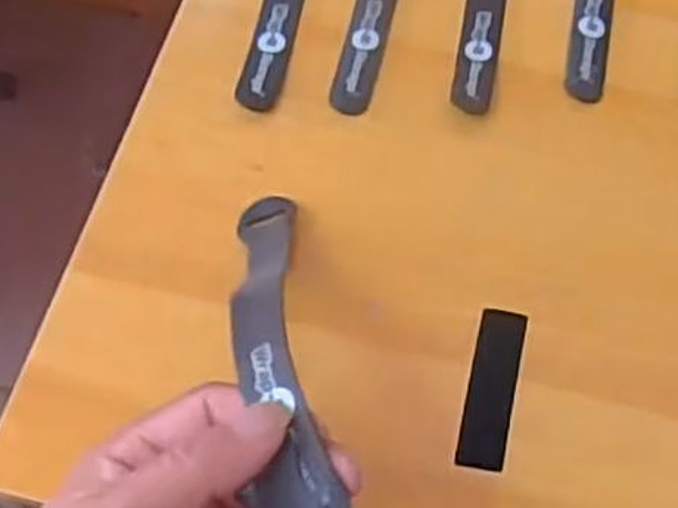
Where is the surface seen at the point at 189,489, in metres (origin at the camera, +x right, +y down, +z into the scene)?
(-0.042, 0.067, 0.280)

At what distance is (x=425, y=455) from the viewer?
0.39 m

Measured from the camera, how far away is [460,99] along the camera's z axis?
17.94 inches

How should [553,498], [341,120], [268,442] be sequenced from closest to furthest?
[268,442] → [553,498] → [341,120]

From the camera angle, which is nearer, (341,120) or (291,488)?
(291,488)

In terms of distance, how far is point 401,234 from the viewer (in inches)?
17.07

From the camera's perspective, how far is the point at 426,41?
48.0cm

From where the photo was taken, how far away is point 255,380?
1.023 feet

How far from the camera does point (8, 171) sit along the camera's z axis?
1.10m

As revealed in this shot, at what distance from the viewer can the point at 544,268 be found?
42.7 cm

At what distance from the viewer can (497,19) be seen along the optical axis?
48.5 cm

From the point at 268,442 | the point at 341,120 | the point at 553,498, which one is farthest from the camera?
the point at 341,120

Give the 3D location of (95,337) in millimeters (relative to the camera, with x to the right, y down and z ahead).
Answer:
(-100, 36, 413)

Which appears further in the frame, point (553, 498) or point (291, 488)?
point (553, 498)

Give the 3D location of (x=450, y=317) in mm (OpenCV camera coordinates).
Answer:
(48, 28, 416)

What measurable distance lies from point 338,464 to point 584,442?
5.66 inches

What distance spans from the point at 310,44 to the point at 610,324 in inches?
7.68

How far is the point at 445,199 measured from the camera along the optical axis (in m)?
0.44

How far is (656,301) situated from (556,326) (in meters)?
0.05

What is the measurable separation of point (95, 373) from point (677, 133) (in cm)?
28.2

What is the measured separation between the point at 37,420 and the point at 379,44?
0.765 ft
